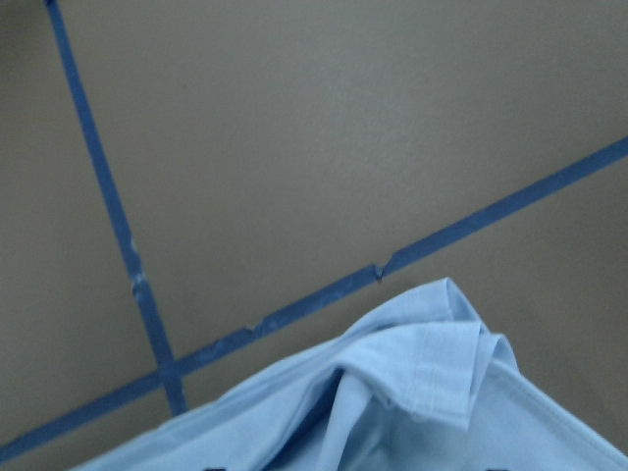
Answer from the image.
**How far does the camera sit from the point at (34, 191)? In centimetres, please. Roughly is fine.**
31 cm

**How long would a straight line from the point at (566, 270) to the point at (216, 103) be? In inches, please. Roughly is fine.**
9 in

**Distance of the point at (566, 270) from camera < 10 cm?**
no

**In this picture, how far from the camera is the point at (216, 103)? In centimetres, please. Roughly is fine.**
31 cm

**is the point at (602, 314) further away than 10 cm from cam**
yes

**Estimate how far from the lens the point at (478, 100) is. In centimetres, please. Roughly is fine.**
28 cm

